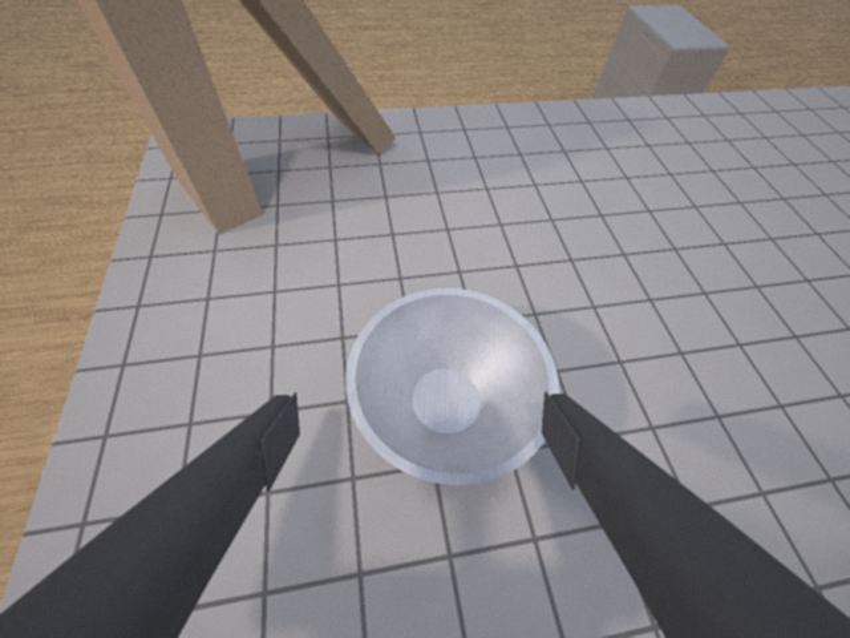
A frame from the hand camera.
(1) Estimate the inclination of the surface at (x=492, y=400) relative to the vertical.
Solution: 45°.
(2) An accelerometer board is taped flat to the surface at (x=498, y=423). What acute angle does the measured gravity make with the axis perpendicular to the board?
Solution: 47°.
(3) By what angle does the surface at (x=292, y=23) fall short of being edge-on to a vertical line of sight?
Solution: 0°.
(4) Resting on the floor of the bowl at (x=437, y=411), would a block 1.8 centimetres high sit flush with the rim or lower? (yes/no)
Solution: Yes.
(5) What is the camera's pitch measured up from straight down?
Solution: 33°.
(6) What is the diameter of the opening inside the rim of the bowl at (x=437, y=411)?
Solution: 8.3 centimetres.
